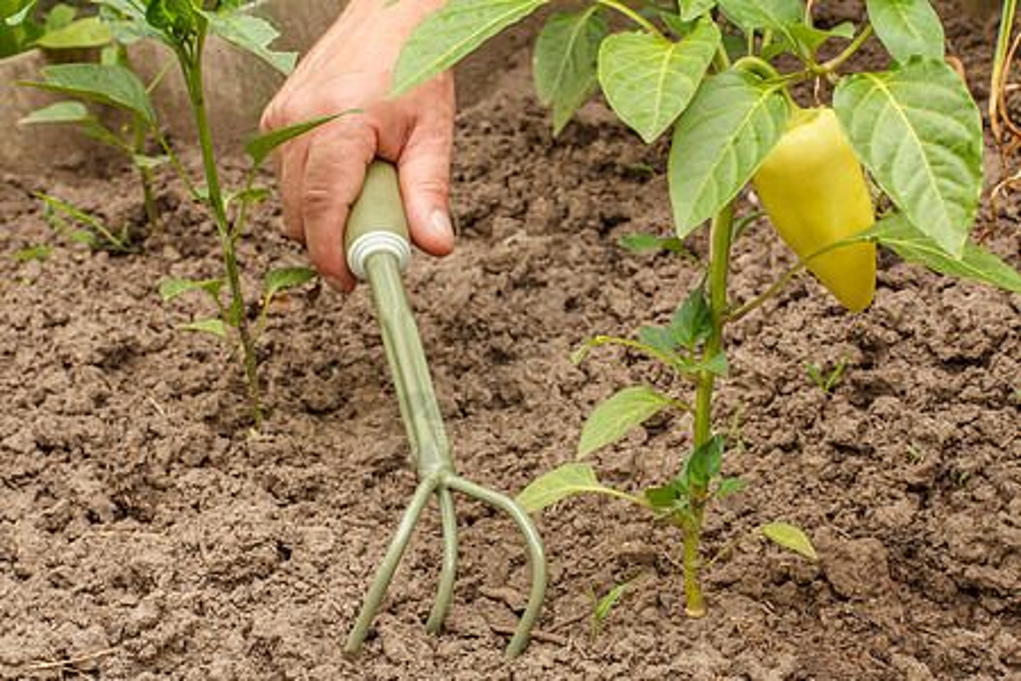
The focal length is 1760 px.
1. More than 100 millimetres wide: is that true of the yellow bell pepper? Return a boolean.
false
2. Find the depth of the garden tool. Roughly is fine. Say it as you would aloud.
eight hundred seventy-three millimetres
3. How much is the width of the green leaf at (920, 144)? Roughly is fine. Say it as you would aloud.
forty-six millimetres
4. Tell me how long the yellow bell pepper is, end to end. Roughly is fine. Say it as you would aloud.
eighty-eight millimetres
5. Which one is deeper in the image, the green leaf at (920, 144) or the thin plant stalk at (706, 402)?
the thin plant stalk
